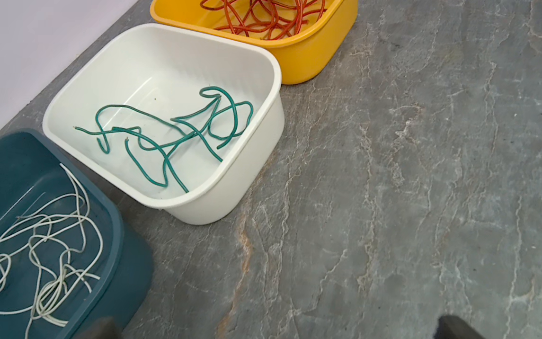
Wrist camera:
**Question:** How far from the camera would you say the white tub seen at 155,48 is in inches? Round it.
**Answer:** 15 inches

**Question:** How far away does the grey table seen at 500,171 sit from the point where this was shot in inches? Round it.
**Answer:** 10 inches

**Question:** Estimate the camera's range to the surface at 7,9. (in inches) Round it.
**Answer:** 18 inches

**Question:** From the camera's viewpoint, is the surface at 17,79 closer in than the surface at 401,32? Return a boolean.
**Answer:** False

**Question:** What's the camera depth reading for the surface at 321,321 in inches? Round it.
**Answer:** 9 inches

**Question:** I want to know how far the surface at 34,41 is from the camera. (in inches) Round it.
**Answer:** 19 inches

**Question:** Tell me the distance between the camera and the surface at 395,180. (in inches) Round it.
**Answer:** 10 inches

